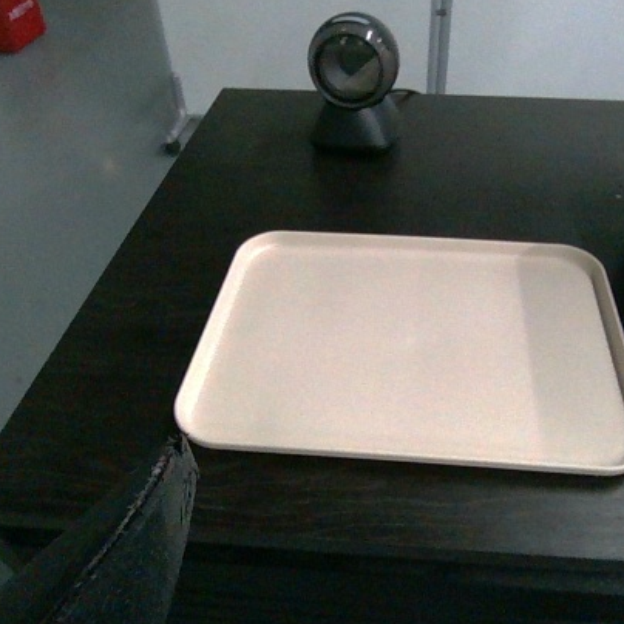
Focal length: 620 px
* **fingertip plane to the tray seen at [359, 346] (centimeters):** 30.2
* **the tray seen at [359, 346] lateral position vs fingertips (centimeters; count right as positive):** -2.7
